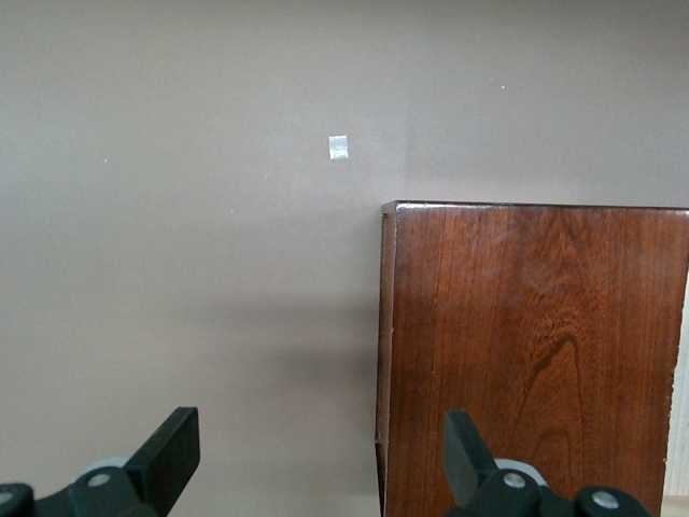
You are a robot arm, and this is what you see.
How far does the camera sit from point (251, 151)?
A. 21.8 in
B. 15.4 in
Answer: A
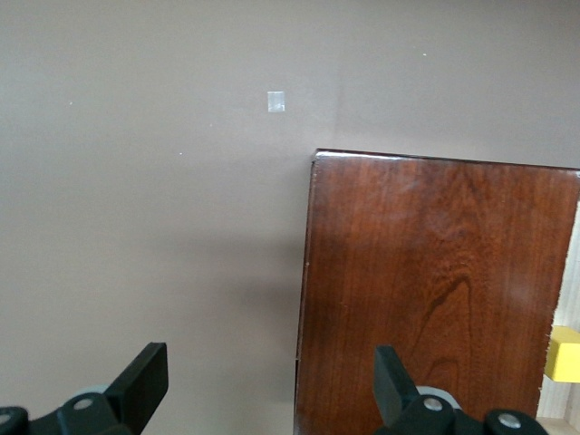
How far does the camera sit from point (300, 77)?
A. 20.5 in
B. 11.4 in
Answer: A
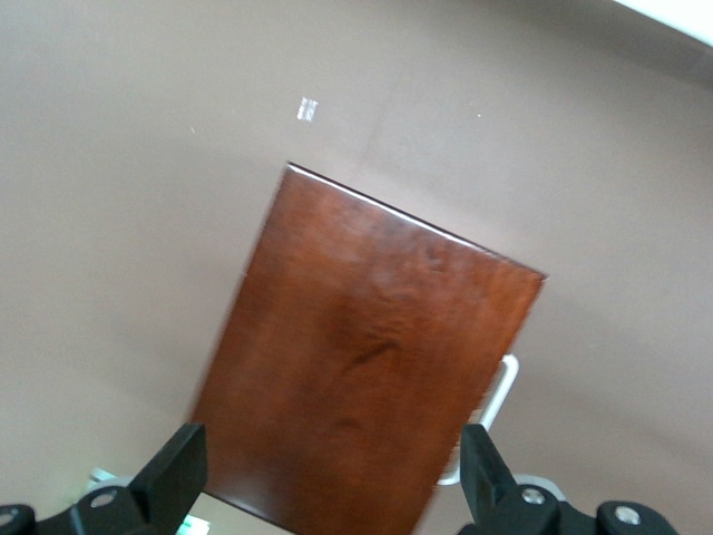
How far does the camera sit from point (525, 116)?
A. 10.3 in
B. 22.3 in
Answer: B
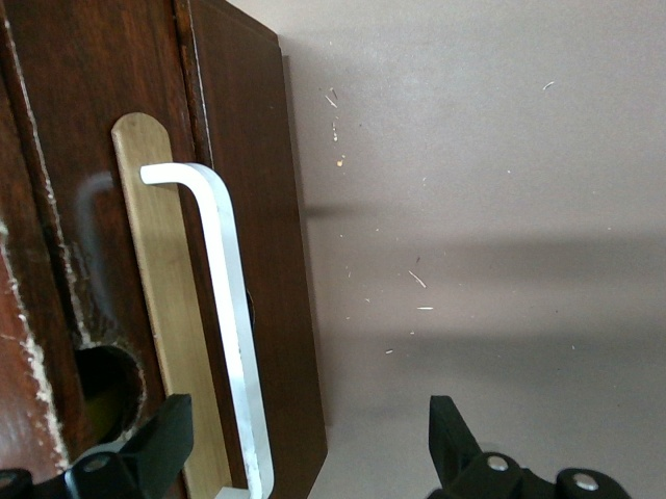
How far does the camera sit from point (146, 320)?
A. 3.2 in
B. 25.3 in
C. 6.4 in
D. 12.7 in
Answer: C
